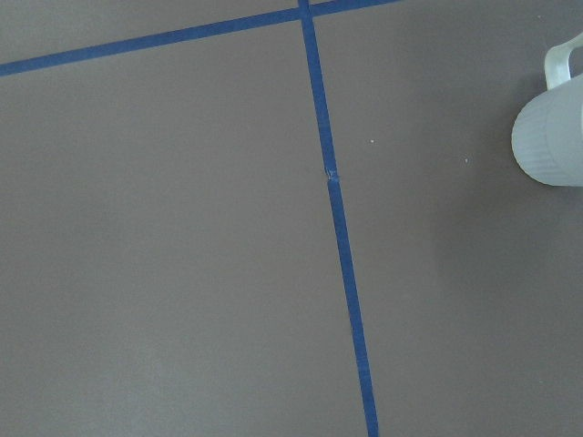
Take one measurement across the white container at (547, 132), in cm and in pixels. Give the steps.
Real span ≈ 10.1 cm
Edge pixels: (547, 54), (547, 183)
Span in the image = 183 − 54 = 129 px
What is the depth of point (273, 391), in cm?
36.6
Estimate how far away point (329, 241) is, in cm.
35.8
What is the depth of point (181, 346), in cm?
36.7
